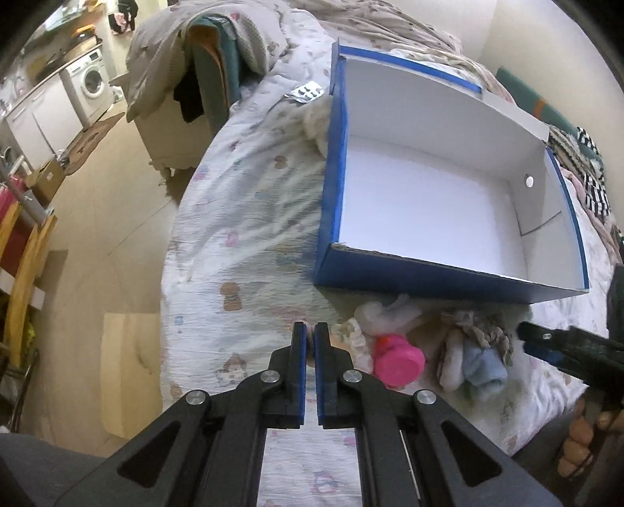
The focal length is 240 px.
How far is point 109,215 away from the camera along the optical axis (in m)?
0.854

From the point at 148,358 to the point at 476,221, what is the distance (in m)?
0.740

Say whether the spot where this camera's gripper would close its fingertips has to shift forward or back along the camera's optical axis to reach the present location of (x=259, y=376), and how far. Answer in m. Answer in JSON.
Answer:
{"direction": "back", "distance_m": 0.054}

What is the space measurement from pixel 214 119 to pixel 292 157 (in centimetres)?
31.5

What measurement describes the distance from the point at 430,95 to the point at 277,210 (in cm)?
24.1

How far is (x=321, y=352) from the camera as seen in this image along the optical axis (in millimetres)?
96

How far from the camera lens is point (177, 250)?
0.261 metres

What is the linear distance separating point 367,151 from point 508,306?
29.2 centimetres

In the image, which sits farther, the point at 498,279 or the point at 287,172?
the point at 287,172

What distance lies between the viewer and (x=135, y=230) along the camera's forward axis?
0.823 m

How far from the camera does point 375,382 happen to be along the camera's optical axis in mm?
74

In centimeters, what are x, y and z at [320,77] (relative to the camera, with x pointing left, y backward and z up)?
(-2.8, -47.8, 48.1)

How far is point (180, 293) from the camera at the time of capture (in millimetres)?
218

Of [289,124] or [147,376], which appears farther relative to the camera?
[147,376]

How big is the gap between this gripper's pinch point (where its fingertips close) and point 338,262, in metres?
0.046

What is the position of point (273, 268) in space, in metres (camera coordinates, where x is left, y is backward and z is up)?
(0.035, -0.239, -0.003)

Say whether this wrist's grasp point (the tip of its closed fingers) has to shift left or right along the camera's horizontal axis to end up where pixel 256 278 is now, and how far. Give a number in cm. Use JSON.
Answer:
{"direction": "left", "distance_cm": 5.2}

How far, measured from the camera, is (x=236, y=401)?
0.063 m

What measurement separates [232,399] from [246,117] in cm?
42.4

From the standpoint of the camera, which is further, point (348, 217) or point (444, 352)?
point (348, 217)

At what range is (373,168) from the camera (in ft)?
0.950

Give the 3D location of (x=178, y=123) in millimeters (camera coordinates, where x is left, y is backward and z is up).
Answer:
(449, -631, 487)

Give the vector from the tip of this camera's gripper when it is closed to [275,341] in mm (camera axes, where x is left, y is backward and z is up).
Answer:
(31, -80, -35)

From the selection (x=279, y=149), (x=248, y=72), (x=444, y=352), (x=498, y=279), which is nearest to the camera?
(x=498, y=279)

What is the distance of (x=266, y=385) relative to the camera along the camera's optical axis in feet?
0.238

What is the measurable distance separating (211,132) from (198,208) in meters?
0.371

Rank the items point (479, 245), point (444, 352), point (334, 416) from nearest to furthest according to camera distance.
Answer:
point (334, 416)
point (444, 352)
point (479, 245)
